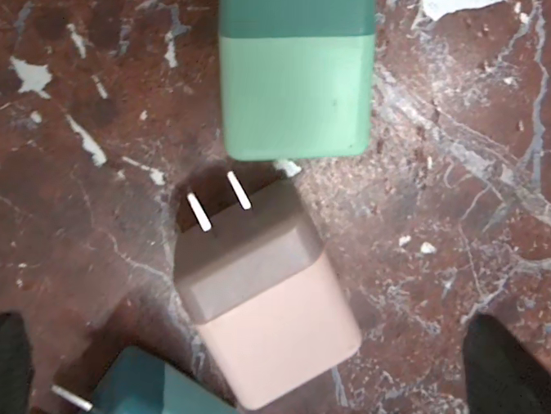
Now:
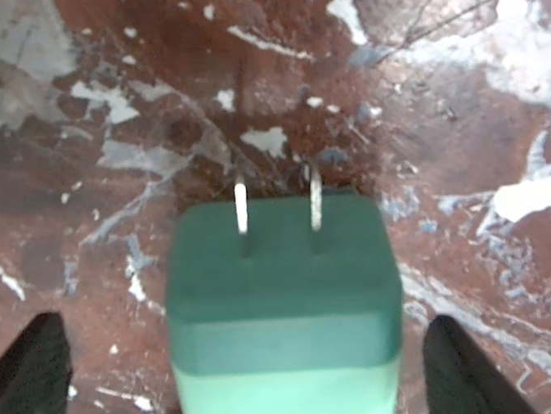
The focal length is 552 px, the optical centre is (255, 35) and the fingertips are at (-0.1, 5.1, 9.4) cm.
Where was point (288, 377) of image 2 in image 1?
[303, 43]
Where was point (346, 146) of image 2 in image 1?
out of view
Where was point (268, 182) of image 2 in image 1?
out of view
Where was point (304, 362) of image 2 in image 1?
[315, 32]
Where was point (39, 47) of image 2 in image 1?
out of view
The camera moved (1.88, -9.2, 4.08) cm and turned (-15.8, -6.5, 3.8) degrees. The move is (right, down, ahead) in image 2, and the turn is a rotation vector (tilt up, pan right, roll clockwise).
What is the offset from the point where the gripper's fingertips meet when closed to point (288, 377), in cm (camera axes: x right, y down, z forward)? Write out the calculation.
In image 1: (303, 43)
Lens distortion: small
With the camera's turn undone = (303, 43) rotated by (15.8, 6.5, -3.8) degrees = (365, -119)
Shift in y = -119 − 377 = -496 px
Pixels from centre = -119 − 35 = -154 px
Depth = (focal length × move down − pixels from centre × move ahead) ÷ shift = (552 × (-9.2) − (-154) × 4.08) ÷ (-496) = (-5078.4 − (-628.32)) ÷ (-496) = -4450.08 ÷ (-496) = 9.0 cm
Right of the camera ≈ 0.6 cm
Down from the camera ≈ 5.2 cm
From the fingertips = (right, down, depth) − fingertips = (0.6, 5.2, 9.0) − (-0.1, 5.1, 9.4) = (0.7, 0.1, -0.4) cm
If I closed now, would that point be between the fingertips? yes
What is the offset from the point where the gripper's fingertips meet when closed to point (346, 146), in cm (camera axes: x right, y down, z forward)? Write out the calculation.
In image 1: out of view, so can't triangulate
Depth by eye ≈ 11.0 cm
Right of the camera = (x − centre x) × depth ÷ focal length = (346 − 255) × 11.0 ÷ 552 = 1.8 cm
Down from the camera = (y − centre y) × depth ÷ focal length = (146 − 35) × 11.0 ÷ 552 = 2.2 cm
From the fingertips = (right, down, depth) − fingertips = (1.8, 2.2, 11.0) − (-0.1, 5.1, 9.4) = (1.9, -2.9, 1.6) cm
If I closed now, would that point be between the fingertips? no
